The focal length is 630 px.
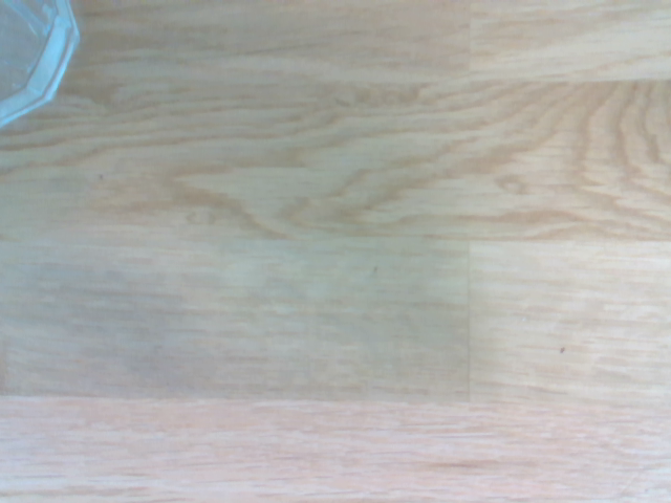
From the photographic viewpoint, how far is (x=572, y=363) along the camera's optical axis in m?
0.199

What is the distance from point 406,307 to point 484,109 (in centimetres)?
6.8

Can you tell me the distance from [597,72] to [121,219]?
159mm

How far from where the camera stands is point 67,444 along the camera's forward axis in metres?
0.203

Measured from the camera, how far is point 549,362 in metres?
0.199

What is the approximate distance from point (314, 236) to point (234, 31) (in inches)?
2.81

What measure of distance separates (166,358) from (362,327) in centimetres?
6.3

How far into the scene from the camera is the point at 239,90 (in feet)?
0.678

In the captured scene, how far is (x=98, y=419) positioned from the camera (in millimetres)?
203

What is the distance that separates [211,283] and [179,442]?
0.051 metres

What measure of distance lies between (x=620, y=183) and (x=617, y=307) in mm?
39

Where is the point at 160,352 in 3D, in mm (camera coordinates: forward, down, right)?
(203, 34, -56)

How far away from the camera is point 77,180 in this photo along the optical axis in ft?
0.680

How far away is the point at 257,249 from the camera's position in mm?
204

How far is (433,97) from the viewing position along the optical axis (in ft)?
0.672

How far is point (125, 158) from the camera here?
207mm

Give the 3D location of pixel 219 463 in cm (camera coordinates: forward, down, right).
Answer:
(20.0, 6.8, -3.7)

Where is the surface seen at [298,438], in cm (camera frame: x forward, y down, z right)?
(20.0, 6.1, -1.2)
